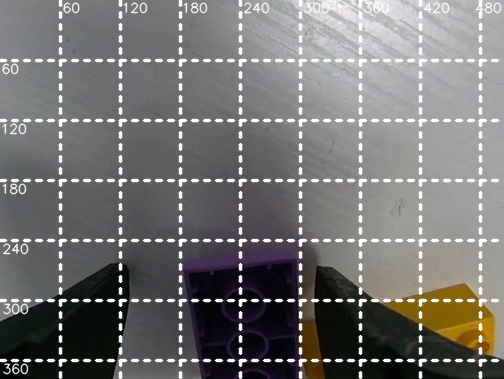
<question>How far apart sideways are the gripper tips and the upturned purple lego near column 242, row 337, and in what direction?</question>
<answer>0.3 in right</answer>
